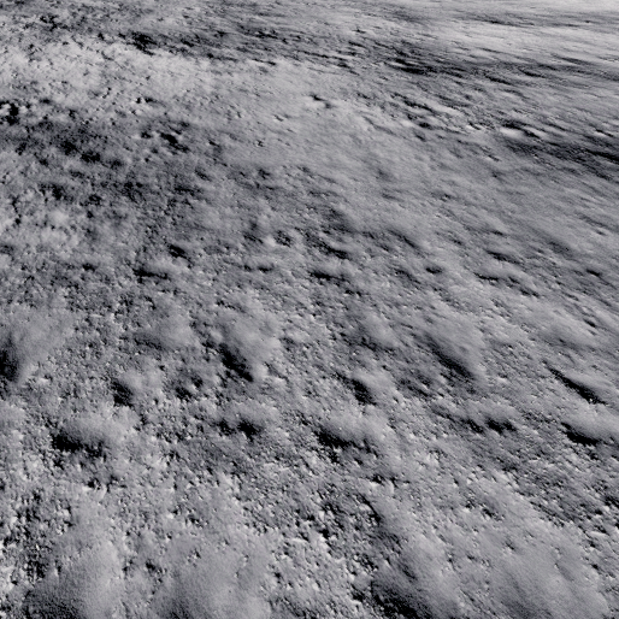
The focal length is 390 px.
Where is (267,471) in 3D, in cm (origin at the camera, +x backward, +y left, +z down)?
(-587, 62, 240)

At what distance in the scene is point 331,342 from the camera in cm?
770

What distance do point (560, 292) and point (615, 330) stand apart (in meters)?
1.35

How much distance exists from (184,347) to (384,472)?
4.23 metres

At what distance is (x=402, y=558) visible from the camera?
5.15 metres

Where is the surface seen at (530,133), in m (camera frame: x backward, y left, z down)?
(-16.72, -9.80, -7.84)

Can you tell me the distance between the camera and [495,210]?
11.7 metres

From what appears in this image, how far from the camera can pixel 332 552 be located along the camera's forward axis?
17.0ft

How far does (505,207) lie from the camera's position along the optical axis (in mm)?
11841

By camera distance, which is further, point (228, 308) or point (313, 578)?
point (228, 308)

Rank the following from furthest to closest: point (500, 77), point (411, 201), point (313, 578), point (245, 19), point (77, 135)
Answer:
1. point (245, 19)
2. point (500, 77)
3. point (77, 135)
4. point (411, 201)
5. point (313, 578)

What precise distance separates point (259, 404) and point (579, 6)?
64207 mm

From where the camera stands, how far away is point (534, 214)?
11593 millimetres

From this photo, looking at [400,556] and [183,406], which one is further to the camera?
[183,406]

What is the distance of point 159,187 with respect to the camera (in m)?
11.9

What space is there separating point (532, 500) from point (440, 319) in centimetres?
363

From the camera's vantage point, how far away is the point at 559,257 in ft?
33.1

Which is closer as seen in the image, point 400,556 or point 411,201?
point 400,556

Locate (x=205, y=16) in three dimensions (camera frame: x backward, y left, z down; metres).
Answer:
(-36.94, 10.32, -29.09)

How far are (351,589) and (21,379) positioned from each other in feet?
20.6

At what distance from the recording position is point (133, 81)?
20.0 meters

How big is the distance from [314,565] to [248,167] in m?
11.7

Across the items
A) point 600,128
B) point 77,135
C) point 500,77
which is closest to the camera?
point 77,135
